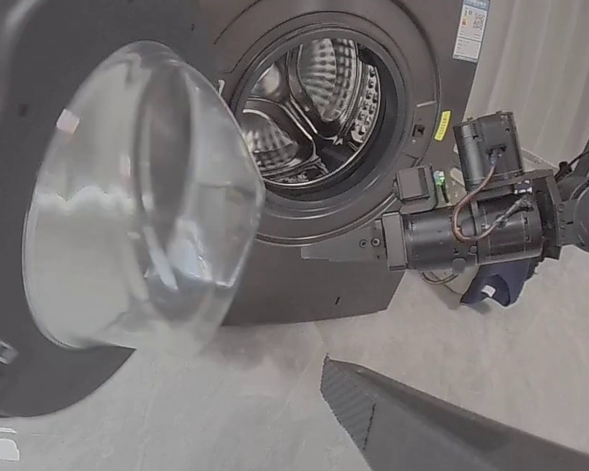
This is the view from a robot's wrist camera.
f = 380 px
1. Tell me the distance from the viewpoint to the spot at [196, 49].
37.6 centimeters.
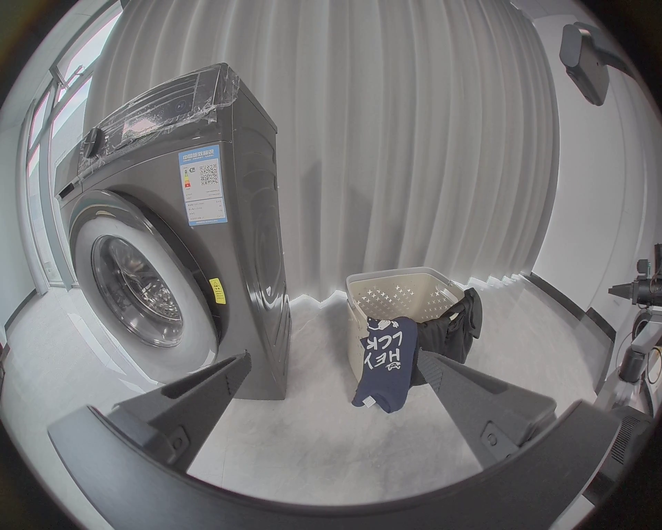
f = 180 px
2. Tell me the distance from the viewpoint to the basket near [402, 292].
69.4 centimeters.
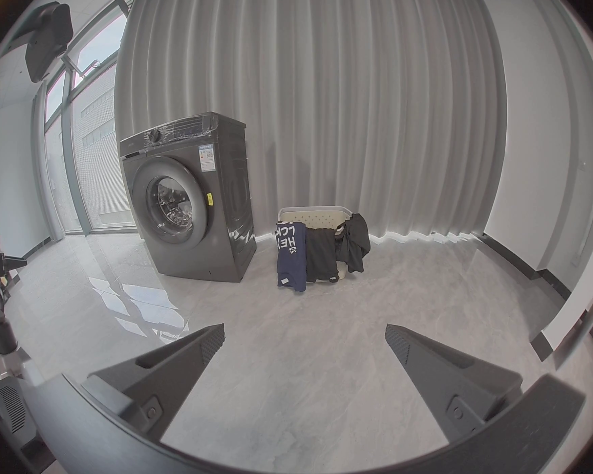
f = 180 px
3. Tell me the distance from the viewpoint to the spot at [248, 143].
109.4 centimeters.
